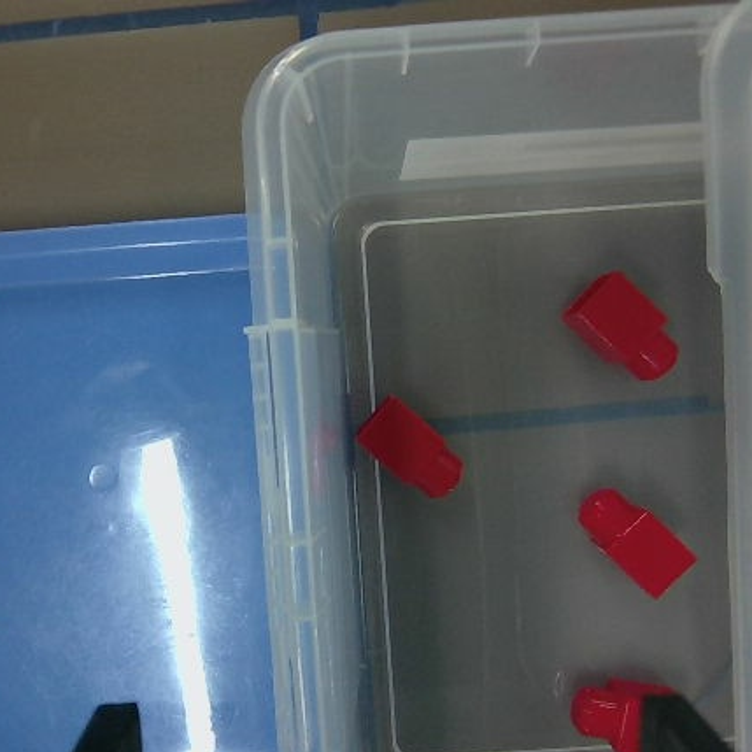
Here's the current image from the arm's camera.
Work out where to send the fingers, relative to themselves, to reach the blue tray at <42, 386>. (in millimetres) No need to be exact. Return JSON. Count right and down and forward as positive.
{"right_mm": -173, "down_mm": -44, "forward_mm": 306}
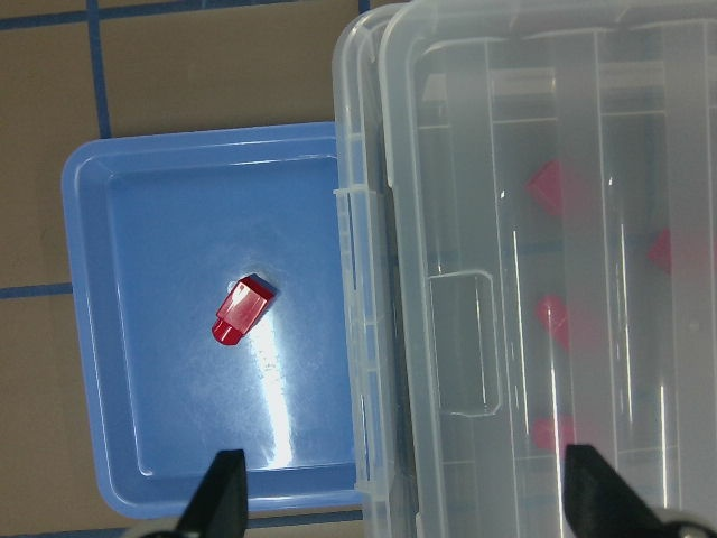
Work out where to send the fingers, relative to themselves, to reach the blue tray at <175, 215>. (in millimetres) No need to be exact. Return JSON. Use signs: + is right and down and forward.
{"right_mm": -182, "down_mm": -72, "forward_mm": 314}
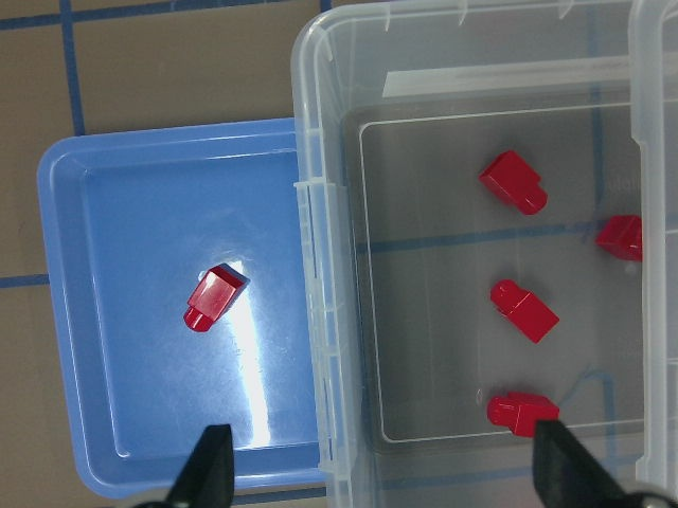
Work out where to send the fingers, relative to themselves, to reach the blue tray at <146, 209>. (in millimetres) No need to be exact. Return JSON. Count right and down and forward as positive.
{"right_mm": -198, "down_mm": -67, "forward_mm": 309}
